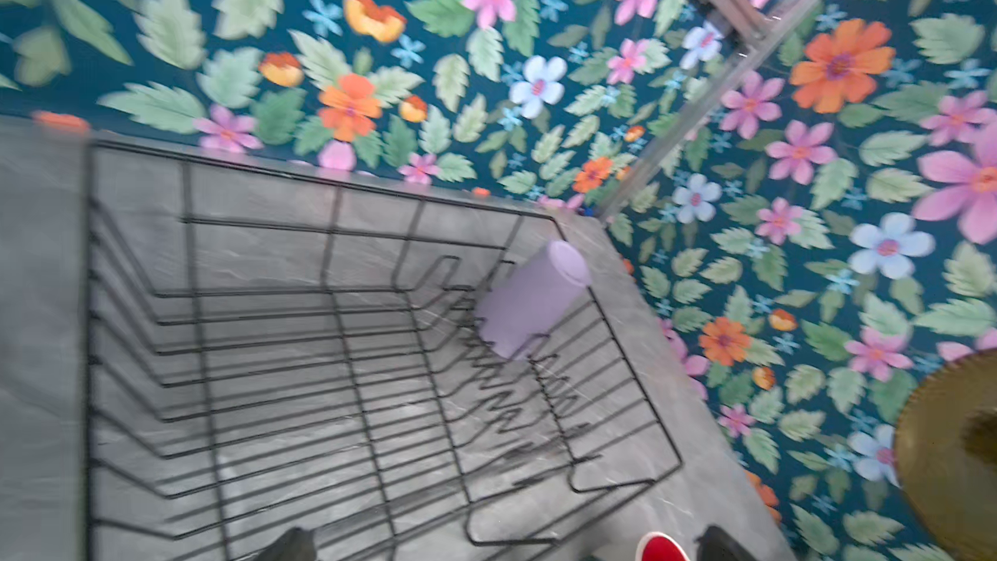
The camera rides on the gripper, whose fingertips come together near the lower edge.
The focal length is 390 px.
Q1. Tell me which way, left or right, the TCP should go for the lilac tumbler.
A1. Right

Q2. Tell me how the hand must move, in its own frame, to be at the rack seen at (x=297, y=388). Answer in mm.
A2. 187 mm left, 120 mm down and 238 mm forward

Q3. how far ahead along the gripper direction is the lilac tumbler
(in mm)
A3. 336 mm

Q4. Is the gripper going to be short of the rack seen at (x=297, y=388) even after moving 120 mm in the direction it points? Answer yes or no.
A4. Yes

